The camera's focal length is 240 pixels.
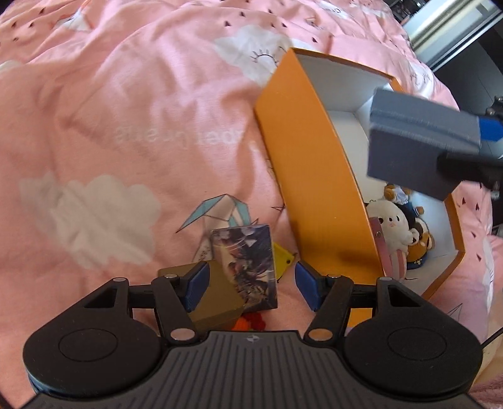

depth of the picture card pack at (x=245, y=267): 22.7cm
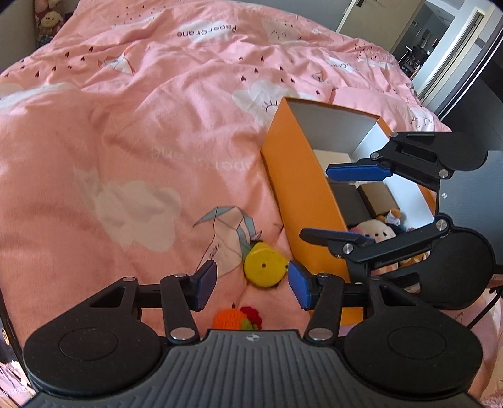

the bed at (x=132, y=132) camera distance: 29.3cm
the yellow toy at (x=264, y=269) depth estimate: 28.3cm
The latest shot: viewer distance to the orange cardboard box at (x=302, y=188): 28.0cm
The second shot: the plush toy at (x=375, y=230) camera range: 28.5cm
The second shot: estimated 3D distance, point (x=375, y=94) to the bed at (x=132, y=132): 57.9cm
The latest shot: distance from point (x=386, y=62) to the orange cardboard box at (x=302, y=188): 117.1cm
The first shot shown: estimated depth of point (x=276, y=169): 28.3cm
